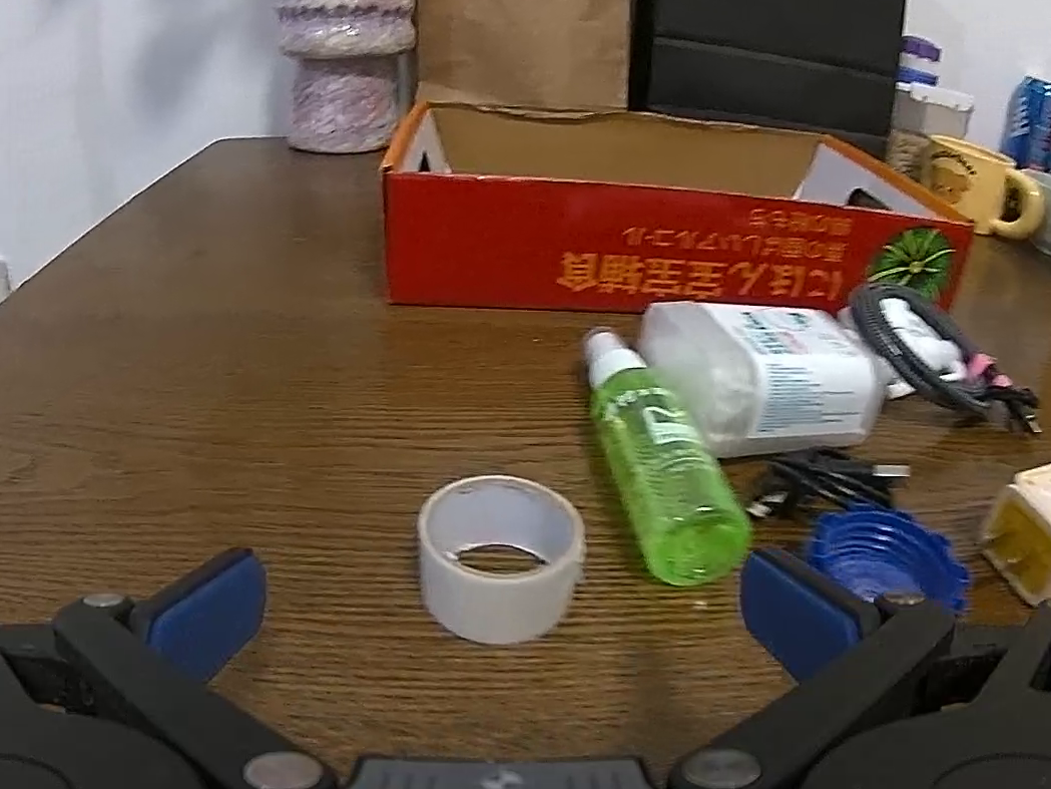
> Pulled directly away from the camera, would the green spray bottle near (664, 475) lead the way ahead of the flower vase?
no
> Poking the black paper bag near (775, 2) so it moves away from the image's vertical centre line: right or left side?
left
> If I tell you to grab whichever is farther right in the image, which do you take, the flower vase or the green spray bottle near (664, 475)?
the green spray bottle
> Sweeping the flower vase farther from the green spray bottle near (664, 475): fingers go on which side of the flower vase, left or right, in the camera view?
right
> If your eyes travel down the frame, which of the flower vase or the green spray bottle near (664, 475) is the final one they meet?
the green spray bottle
